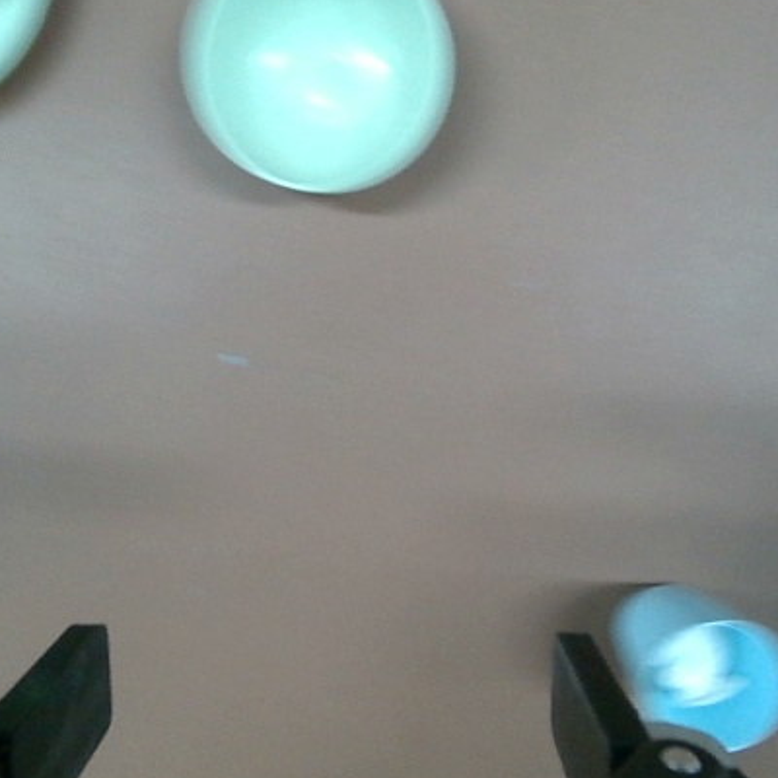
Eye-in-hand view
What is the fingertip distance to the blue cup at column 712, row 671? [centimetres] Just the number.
35.7
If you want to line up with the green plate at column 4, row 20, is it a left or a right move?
left
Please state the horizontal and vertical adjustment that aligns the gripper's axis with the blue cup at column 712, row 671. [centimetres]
right 20.5; down 12.7
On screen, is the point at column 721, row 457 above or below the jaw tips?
above
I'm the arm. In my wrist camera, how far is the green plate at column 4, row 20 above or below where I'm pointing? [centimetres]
up 25.4
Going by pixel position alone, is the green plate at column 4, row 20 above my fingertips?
yes
